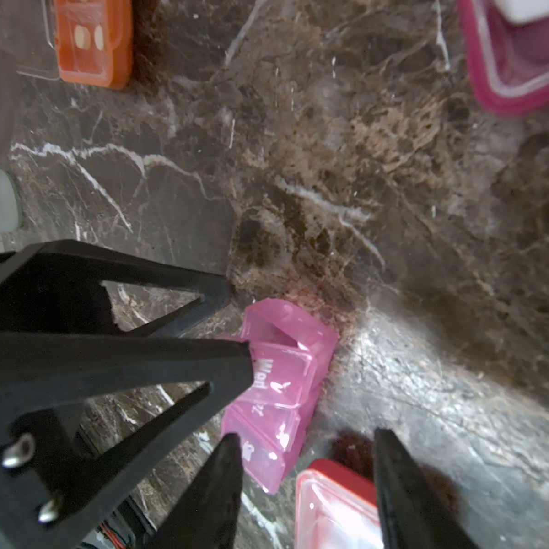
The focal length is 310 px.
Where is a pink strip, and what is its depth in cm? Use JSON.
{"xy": [279, 385], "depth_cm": 12.9}
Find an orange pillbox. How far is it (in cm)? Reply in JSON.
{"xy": [92, 43], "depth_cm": 18.1}
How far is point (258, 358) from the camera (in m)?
0.13
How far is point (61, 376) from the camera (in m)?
0.08
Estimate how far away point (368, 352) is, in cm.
12.9
